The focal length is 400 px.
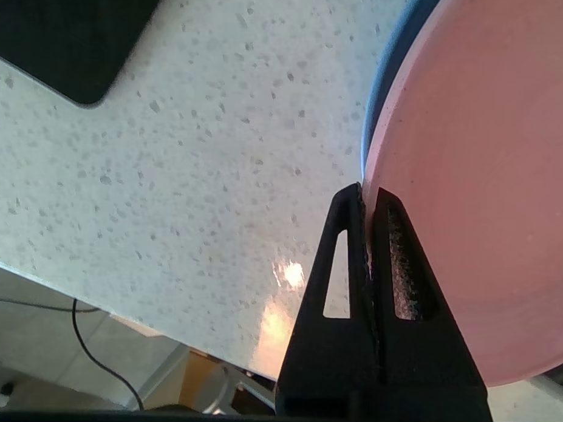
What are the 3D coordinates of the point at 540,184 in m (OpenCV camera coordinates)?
(0.111, -0.011, 0.159)

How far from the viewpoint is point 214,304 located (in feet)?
0.749

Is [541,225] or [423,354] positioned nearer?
[423,354]

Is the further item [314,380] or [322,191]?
[322,191]

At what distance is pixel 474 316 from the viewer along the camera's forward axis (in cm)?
17.6

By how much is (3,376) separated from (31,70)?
165.1 cm

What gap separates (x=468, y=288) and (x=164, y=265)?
0.152 metres

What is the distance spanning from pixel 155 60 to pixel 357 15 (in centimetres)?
8.1

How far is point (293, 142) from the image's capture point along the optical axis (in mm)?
180

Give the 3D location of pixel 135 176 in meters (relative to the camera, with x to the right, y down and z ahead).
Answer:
(-0.066, -0.016, 0.188)

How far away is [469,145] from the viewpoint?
0.146 meters

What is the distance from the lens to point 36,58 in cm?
15.6

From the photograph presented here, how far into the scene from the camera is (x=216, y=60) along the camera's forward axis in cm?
16.2

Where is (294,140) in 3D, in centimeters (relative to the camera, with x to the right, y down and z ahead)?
(0.6, -3.2, 17.9)

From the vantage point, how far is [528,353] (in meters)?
0.173

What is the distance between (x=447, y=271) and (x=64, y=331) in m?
1.462

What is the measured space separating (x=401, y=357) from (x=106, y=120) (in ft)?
0.505

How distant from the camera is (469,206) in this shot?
15.8cm

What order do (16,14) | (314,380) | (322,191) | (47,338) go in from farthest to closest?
(47,338) → (322,191) → (16,14) → (314,380)

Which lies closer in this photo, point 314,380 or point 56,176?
point 314,380

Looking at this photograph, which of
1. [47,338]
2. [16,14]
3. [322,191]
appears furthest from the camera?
[47,338]

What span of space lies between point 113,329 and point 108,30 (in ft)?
4.624

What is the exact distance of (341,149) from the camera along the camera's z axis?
181 millimetres
